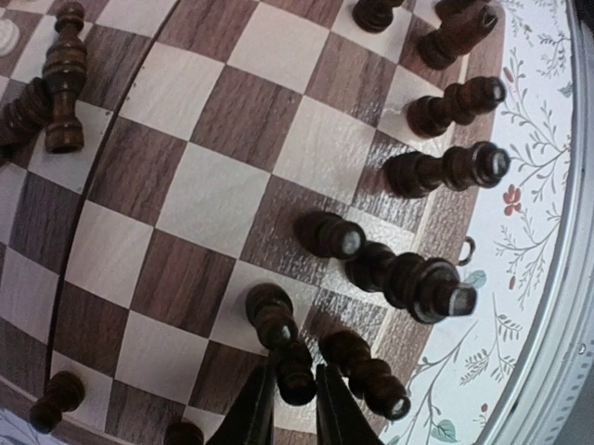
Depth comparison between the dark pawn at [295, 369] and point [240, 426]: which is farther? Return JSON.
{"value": "dark pawn at [295, 369]"}
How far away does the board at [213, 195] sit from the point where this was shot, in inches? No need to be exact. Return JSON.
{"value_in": 4}
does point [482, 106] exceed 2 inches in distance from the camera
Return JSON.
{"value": true}
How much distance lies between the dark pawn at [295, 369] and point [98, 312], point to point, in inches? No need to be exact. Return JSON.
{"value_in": 3}
